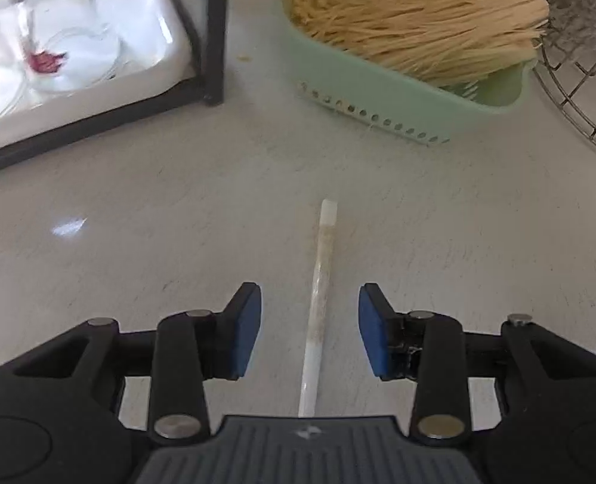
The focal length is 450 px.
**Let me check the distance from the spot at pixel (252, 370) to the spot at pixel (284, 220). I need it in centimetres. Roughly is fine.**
7 centimetres

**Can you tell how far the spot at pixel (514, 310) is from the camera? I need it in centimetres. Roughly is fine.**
22 centimetres

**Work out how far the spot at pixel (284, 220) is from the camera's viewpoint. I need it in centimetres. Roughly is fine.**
22 centimetres

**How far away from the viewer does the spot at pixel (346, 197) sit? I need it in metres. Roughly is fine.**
0.23 metres

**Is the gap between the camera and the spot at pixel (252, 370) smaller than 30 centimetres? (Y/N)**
Y

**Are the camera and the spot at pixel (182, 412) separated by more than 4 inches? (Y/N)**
N

